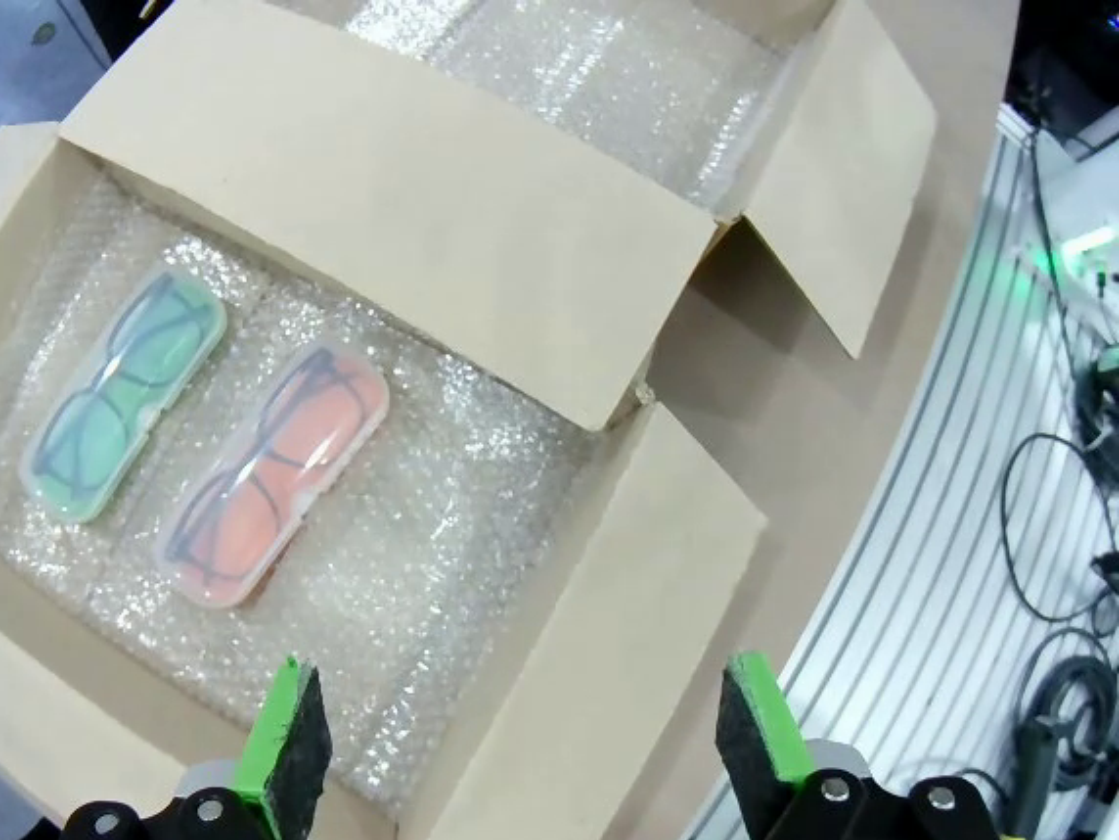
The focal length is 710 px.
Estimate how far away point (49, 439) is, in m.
0.386
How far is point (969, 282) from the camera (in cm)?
60.7
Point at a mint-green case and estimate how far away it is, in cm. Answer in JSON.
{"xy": [124, 398], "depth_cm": 39.3}
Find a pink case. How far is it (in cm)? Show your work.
Location: (280, 480)
Edge pixels: (182, 592), (363, 358)
Size in the image = sqrt((363 - 182)^2 + (592 - 358)^2) = 296 px
True size: about 17.3 cm
Depth = focal length * true size / size in the image = 710 * 17.3 / 296 = 41.5 cm
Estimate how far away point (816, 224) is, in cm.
34.8
